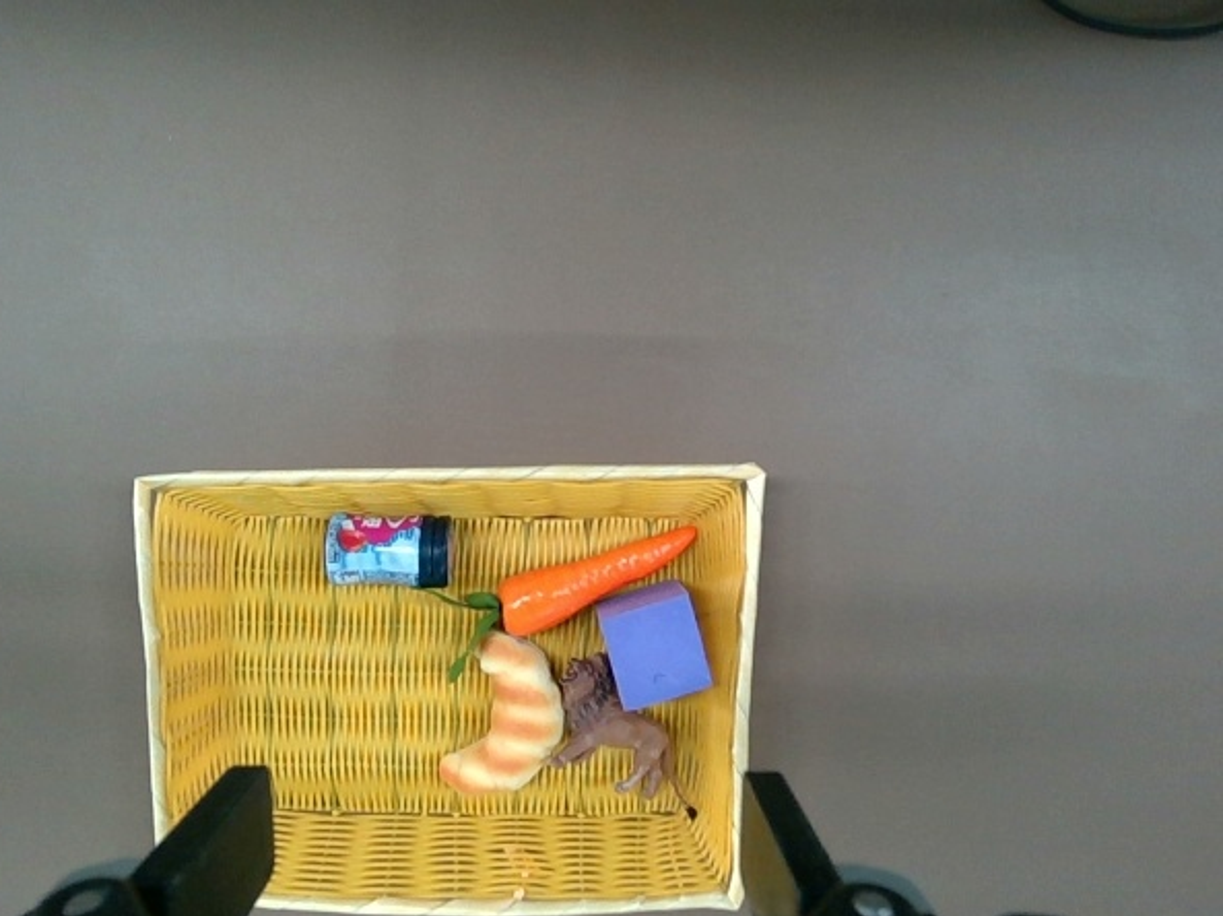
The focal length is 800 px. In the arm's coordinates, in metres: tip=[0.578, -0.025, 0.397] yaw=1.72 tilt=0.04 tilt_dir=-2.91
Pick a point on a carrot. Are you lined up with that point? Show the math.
Carrot: pixel (537, 599)
Spot straight below the gripper: (549, 541)
Error right in the picture ≈ -0.008 m
Error up in the picture ≈ -0.034 m
Picture right, in the arm's axes = (cos(yaw), sin(yaw)) = (cos(1.72), sin(1.72)) = (-0.149, 0.989)
Picture up, in the arm's axes = (-sin(yaw), cos(yaw)) = (-0.989, -0.149)
Move = error right · picture right + error up · picture up = -0.008 · (-0.149, 0.989) + (-0.034) · (-0.989, -0.149) = (0.035, -0.003) m
Goal = tip + move = (0.578, -0.025) + (0.035, -0.003) = (0.613, -0.028) m
Length of the move = √(0.035² + (-0.003)²) = 0.035 m
Lined up (within 0.02 m)? 0.035 ≥ 0.02, so no
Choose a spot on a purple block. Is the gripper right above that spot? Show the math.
Purple block: pixel (652, 634)
Spot straight below the gripper: (549, 541)
Error right in the picture ≈ 0.066 m
Error up in the picture ≈ -0.053 m
Picture right, in the arm's axes = (cos(yaw), sin(yaw)) = (cos(1.72), sin(1.72)) = (-0.149, 0.989)
Picture up, in the arm's axes = (-sin(yaw), cos(yaw)) = (-0.989, -0.149)
Move = error right · picture right + error up · picture up = 0.066 · (-0.149, 0.989) + (-0.053) · (-0.989, -0.149) = (0.043, 0.073) m
Goal = tip + move = (0.578, -0.025) + (0.043, 0.073) = (0.621, 0.048) m
Length of the move = √(0.043² + 0.073²) = 0.085 m
Lined up (within 0.02 m)? 0.085 ≥ 0.02, so no
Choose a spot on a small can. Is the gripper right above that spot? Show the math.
Small can: pixel (368, 547)
Spot straight below the gripper: (549, 541)
Error right in the picture ≈ -0.115 m
Error up in the picture ≈ 0.004 m
Picture right, in the arm's axes = (cos(yaw), sin(yaw)) = (cos(1.72), sin(1.72)) = (-0.149, 0.989)
Picture up, in the arm's axes = (-sin(yaw), cos(yaw)) = (-0.989, -0.149)
Move = error right · picture right + error up · picture up = -0.115 · (-0.149, 0.989) + 0.004 · (-0.989, -0.149) = (0.013, -0.114) m
Goal = tip + move = (0.578, -0.025) + (0.013, -0.114) = (0.591, -0.139) m
Length of the move = √(0.013² + (-0.114)²) = 0.115 m
Lined up (within 0.02 m)? 0.115 ≥ 0.02, so no
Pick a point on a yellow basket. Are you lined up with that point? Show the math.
Yellow basket: pixel (300, 675)
Spot straight below the gripper: (549, 541)
Error right in the picture ≈ -0.179 m
Error up in the picture ≈ -0.093 m
Picture right, in the arm's axes = (cos(yaw), sin(yaw)) = (cos(1.72), sin(1.72)) = (-0.149, 0.989)
Picture up, in the arm's axes = (-sin(yaw), cos(yaw)) = (-0.989, -0.149)
Move = error right · picture right + error up · picture up = -0.179 · (-0.149, 0.989) + (-0.093) · (-0.989, -0.149) = (0.119, -0.163) m
Goal = tip + move = (0.578, -0.025) + (0.119, -0.163) = (0.697, -0.188) m
Length of the move = √(0.119² + (-0.163)²) = 0.202 m
Lined up (within 0.02 m)? 0.202 ≥ 0.02, so no
